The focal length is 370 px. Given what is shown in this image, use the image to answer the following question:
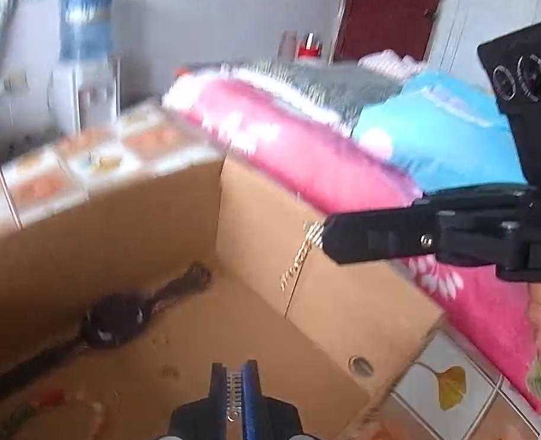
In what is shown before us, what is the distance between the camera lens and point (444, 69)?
227.8cm

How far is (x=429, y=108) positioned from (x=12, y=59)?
174.8cm

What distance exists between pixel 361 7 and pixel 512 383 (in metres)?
2.914

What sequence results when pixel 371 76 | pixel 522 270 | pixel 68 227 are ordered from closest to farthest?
pixel 522 270 < pixel 68 227 < pixel 371 76

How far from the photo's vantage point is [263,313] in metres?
0.310

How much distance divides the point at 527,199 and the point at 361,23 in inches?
117.15

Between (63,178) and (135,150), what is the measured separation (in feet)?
0.368

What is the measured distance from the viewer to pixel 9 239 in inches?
7.66

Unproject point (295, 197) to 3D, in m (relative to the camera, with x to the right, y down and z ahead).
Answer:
(0.018, -0.017, 0.268)

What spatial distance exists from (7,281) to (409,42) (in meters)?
2.878

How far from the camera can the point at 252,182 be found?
28.3cm

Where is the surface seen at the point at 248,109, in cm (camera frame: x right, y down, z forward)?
(-3.5, -19.6, 62.4)

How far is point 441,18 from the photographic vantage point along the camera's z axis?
2125mm

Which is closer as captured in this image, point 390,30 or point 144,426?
point 144,426

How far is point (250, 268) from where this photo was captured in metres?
0.313

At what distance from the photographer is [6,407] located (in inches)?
7.11

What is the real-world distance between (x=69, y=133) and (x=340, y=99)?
1479 mm

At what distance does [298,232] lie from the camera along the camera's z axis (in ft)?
0.869

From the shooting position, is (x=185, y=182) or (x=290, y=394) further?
(x=185, y=182)

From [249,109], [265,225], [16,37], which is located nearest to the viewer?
[265,225]

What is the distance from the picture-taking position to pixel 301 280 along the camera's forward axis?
10.94 inches

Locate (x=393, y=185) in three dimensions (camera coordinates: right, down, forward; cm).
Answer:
(17.7, -5.4, 50.7)

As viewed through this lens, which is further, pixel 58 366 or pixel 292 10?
pixel 292 10
